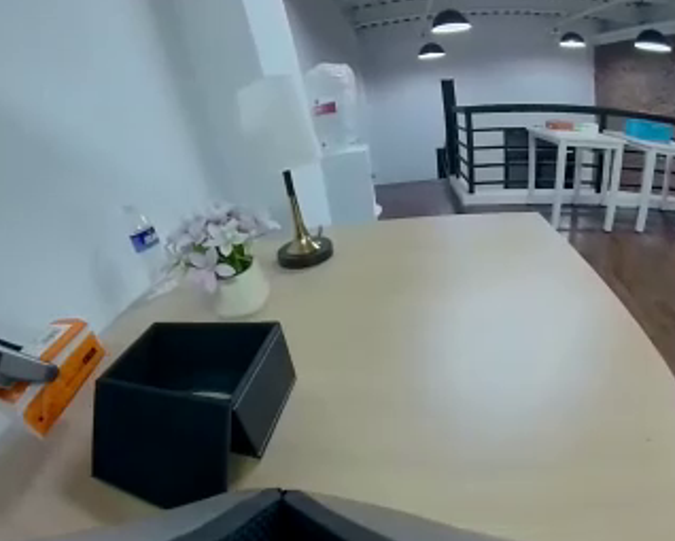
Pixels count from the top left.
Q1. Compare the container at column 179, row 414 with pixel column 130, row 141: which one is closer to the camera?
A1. The container at column 179, row 414

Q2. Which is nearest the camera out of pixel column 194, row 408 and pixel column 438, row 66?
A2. Pixel column 194, row 408

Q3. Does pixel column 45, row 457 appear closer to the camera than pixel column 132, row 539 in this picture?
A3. No

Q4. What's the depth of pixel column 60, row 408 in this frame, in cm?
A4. Around 28.3 centimetres

